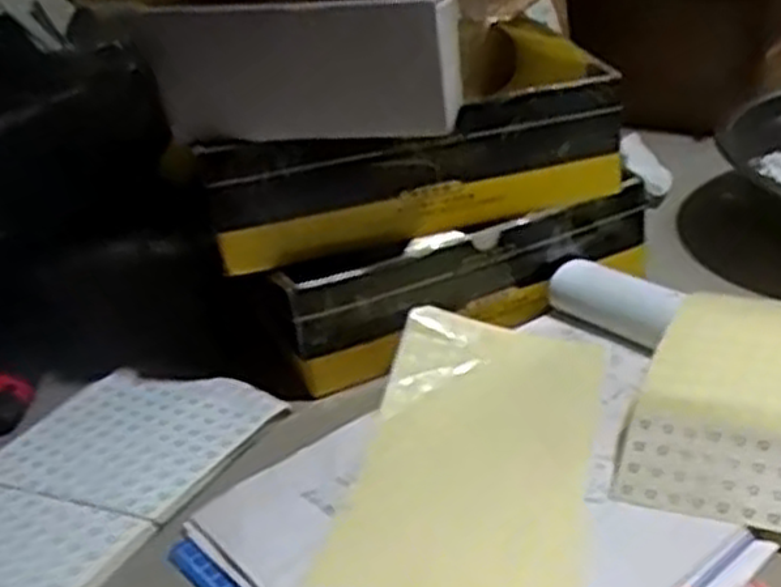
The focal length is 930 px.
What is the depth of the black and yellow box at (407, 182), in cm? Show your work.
Edge pixels: (195, 182), (619, 90)
Actual size ~ 27.8 cm
Apparent size = sqrt((619 - 195)**2 + (182 - 90)**2) = 434 px
Depth = focal length * actual size / apparent size = 930 * 27.8 / 434 = 59.6 cm
